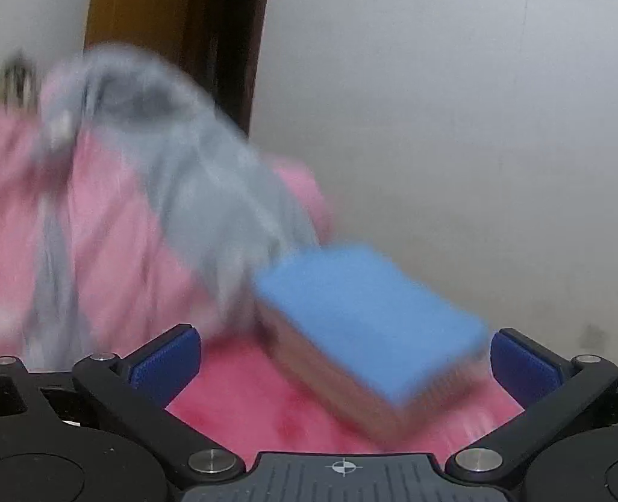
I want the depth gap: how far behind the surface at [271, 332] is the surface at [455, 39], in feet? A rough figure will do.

About 2 feet.

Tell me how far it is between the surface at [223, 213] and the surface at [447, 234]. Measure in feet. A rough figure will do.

3 feet

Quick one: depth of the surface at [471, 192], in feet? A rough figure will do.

Around 5 feet.

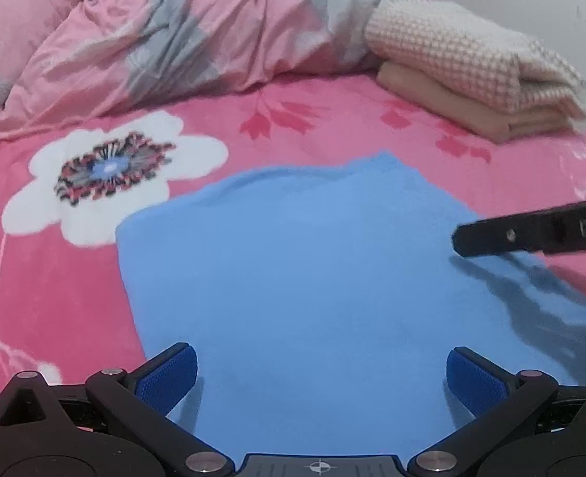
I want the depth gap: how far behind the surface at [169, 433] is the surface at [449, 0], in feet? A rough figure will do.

About 4 feet.

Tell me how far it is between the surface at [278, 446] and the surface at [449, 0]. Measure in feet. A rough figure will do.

5 feet

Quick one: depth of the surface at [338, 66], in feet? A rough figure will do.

Around 2 feet.

